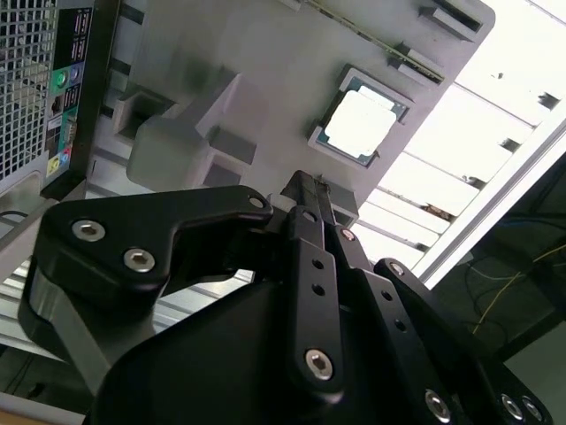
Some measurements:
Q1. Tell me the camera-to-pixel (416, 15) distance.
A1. 9.2 inches.

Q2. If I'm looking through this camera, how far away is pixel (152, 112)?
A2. 10.6 inches.

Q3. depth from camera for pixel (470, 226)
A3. 13.1 inches.

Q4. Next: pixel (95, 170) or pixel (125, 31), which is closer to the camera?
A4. Pixel (125, 31).

